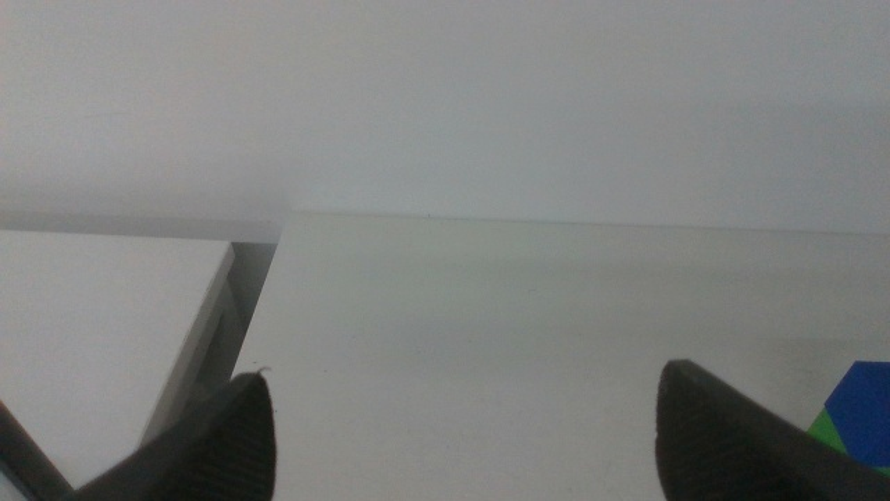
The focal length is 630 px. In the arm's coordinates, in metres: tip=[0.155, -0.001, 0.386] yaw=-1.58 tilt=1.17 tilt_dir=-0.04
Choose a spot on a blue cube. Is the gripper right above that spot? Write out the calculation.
Blue cube: pixel (867, 409)
Where the gripper would land: below the image
Offset right in the image: about 0.283 m
Offset up in the image: about 0.157 m
Image right, in the arm's axes = (cos(yaw), sin(yaw)) = (cos(-1.58), sin(-1.58)) = (-0.009, -1.000)
Image up, in the arm's axes = (-sin(yaw), cos(yaw)) = (1.000, -0.009)
Move = offset right * image right + offset up * image up = 0.283 * (-0.009, -1.000) + 0.157 * (1.000, -0.009) = (0.154, -0.284) m
New position = tip + move = (0.155, -0.001) + (0.154, -0.284) = (0.309, -0.285) m
Length of the move = sqrt(0.154^2 + (-0.284)^2) = 0.323 m
Lined up (within 0.02 m)? 0.323 >= 0.02, so no
